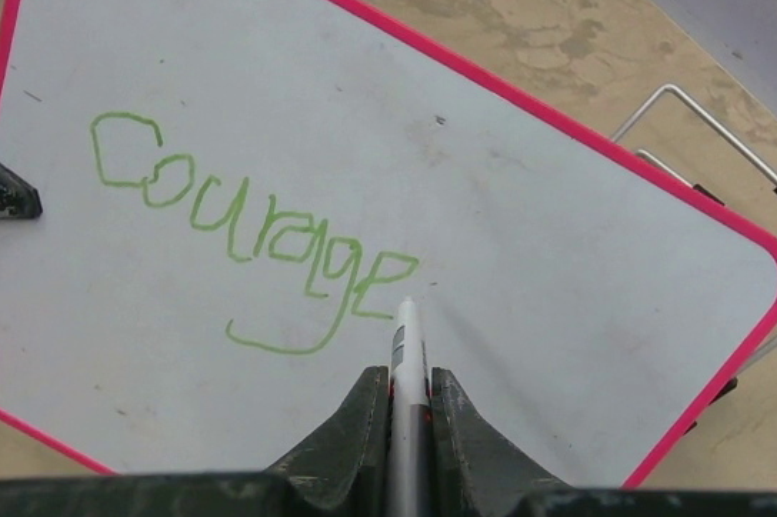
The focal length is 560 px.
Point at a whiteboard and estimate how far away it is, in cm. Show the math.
Location: (260, 167)
Edges: (44, 213), (765, 232)
Size in the image = sqrt((765 - 44)^2 + (232 - 213)^2) = 721 px
Actual size ≈ 32.2 cm
Distance from the camera = focal length * actual size / size in the image = 560 * 32.2 / 721 = 25.0 cm
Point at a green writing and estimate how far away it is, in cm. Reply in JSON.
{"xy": [293, 239], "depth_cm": 25.4}
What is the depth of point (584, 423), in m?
0.258
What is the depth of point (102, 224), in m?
0.266
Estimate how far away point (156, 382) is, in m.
0.288
